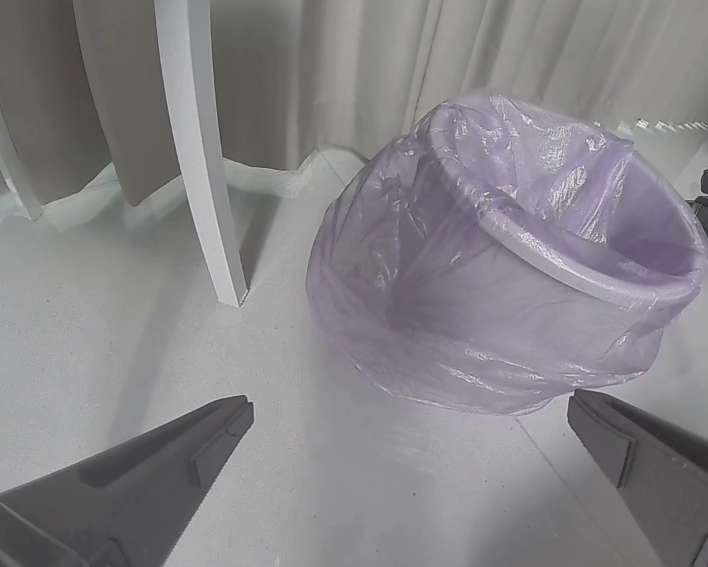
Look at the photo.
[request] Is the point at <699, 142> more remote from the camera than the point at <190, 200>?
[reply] yes
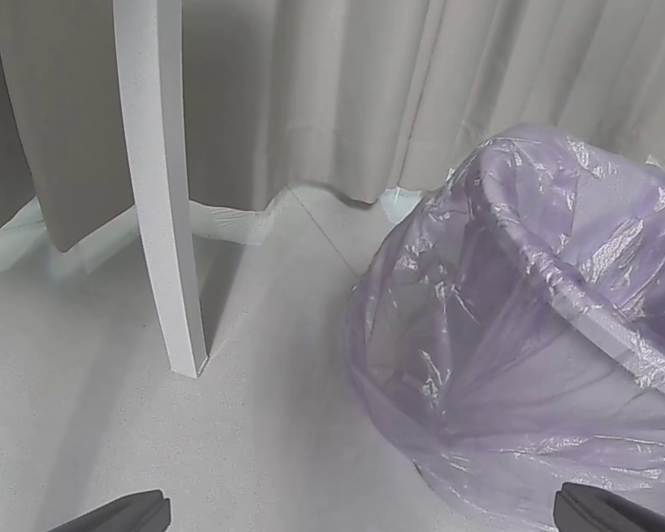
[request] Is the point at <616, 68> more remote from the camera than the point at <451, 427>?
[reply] yes
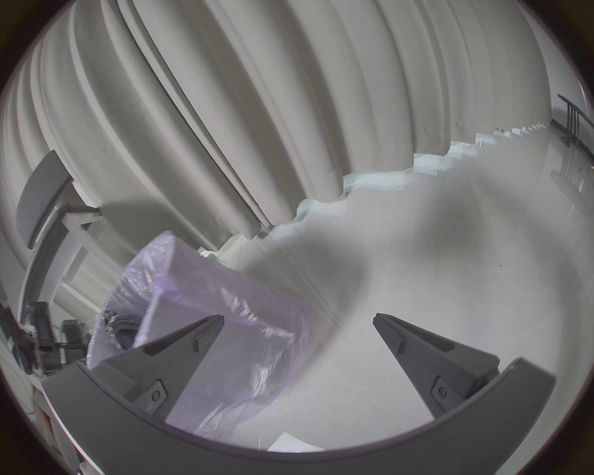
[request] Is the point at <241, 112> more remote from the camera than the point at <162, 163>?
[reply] no
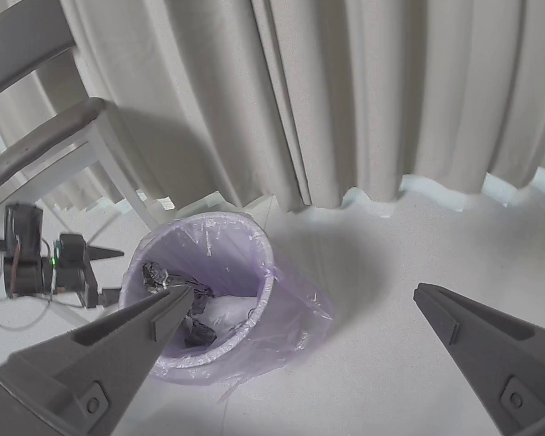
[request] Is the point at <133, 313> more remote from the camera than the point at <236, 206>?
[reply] no
